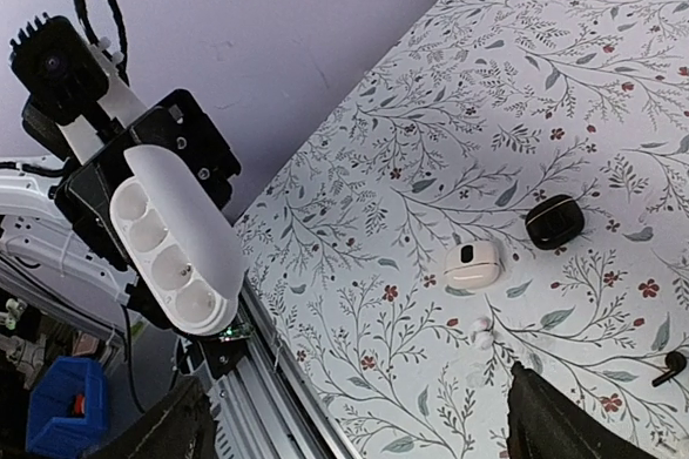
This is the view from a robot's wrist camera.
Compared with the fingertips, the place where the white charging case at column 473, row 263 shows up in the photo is higher.
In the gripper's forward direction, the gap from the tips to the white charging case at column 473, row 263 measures 22.5 cm.
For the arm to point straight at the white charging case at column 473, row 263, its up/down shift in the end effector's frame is 11.7 cm down.
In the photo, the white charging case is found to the right of the gripper.
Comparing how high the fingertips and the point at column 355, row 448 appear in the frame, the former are higher.
